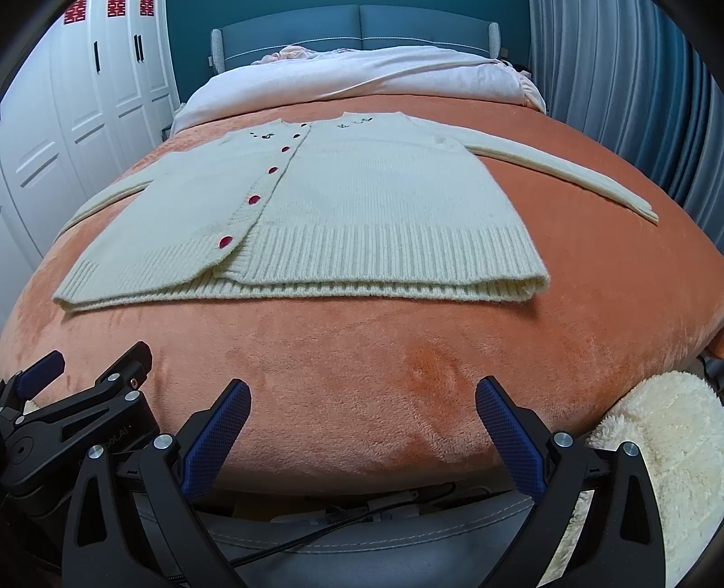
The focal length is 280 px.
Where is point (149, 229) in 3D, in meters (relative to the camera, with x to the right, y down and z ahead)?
(-0.231, -0.080, 0.230)

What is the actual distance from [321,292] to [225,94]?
42.87 inches

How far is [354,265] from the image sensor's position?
17.4cm

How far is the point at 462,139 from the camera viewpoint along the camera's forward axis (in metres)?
0.360

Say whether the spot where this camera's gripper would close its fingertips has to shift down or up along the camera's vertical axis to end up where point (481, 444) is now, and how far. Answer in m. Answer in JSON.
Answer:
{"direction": "down", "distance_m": 0.031}

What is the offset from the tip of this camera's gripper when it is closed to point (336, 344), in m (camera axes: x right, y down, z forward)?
(-0.015, -0.014, 0.019)

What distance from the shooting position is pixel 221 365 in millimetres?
142

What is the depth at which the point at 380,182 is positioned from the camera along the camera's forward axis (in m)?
0.253

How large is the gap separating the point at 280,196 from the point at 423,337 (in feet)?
0.605

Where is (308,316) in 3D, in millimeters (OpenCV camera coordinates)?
(-31, 8, 161)

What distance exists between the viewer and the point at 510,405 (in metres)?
0.080

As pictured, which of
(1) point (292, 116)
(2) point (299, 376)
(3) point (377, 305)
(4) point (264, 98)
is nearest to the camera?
(2) point (299, 376)

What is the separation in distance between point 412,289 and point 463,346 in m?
0.046

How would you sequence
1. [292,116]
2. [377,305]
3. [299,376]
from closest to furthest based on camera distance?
[299,376] → [377,305] → [292,116]

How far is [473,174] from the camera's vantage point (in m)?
0.252

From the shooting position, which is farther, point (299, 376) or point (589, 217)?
point (589, 217)

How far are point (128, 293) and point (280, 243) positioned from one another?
140 millimetres

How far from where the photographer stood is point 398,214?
0.211 meters

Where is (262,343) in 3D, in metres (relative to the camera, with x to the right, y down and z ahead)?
(-0.057, 0.023, 0.150)

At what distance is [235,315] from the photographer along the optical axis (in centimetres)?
16.4

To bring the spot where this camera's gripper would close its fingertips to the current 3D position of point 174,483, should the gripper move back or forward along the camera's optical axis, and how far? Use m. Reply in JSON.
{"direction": "back", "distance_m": 0.084}

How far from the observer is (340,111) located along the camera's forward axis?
1.987ft

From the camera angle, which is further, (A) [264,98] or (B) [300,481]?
(A) [264,98]

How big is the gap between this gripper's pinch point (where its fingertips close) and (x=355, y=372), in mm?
10

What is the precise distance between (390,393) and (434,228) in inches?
4.95

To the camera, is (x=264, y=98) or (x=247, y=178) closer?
(x=247, y=178)

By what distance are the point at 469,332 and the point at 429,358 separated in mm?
30
